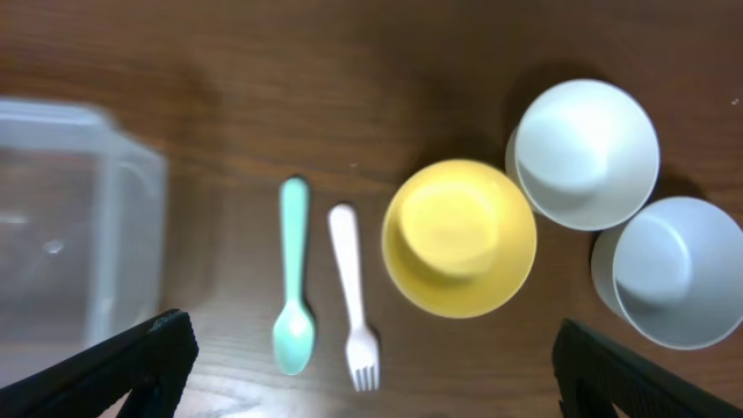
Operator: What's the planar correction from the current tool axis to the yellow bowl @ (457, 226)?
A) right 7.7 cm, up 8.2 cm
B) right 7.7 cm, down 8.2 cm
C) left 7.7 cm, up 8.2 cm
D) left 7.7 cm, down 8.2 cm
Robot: B
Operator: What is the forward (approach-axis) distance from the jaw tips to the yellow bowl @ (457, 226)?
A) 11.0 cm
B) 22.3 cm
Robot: B
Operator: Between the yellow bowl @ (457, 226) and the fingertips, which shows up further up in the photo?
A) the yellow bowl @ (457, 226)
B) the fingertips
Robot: A
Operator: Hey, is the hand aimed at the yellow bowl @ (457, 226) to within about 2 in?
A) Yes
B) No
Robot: B
